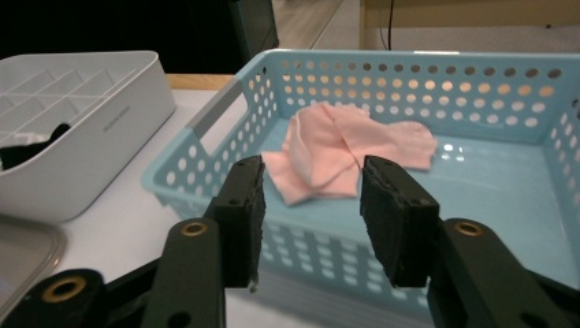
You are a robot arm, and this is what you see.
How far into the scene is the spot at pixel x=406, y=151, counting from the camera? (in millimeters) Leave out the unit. 279
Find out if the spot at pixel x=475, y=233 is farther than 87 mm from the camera no
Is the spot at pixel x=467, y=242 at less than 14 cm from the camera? yes
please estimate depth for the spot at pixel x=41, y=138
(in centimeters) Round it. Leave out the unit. 32
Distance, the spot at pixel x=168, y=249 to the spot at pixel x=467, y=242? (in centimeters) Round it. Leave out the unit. 6
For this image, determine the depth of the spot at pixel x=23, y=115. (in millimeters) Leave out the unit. 398
